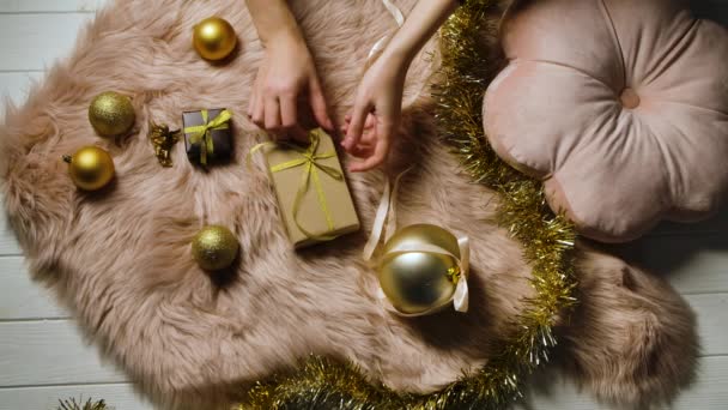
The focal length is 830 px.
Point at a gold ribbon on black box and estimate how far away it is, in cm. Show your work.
Position in the image: (206, 133)
Endpoints: (200, 163), (219, 110)
Span in pixels = sqrt((219 - 200)**2 + (163 - 110)**2) = 56 px
Actual span ~ 7.3 cm
Depth = focal length * actual span / span in pixels = 830 * 7.3 / 56 = 108.2 cm
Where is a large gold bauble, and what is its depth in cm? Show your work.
Position in the image: (418, 270)
Endpoints: (405, 313), (432, 225)
Span in pixels = sqrt((432 - 405)**2 + (313 - 225)**2) = 92 px
Actual span ~ 11.3 cm
Depth = focal length * actual span / span in pixels = 830 * 11.3 / 92 = 101.9 cm
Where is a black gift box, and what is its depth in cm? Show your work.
Position in the image: (210, 133)
Endpoints: (194, 112), (218, 161)
Span in pixels = sqrt((218 - 194)**2 + (161 - 112)**2) = 55 px
Actual span ~ 7.2 cm
Depth = focal length * actual span / span in pixels = 830 * 7.2 / 55 = 108.7 cm
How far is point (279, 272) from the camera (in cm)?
110.0
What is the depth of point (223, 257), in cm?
106.7
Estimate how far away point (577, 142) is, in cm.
105.7
